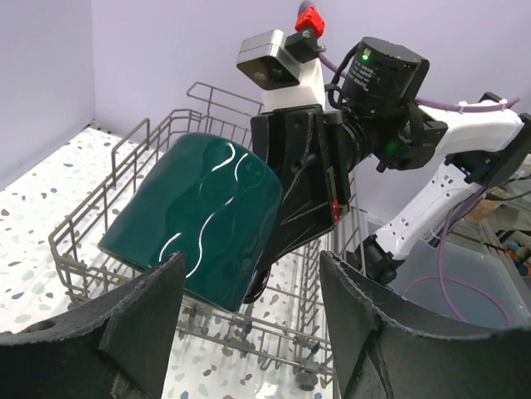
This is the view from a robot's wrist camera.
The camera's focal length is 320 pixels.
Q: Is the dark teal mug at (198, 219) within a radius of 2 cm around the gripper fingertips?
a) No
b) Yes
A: a)
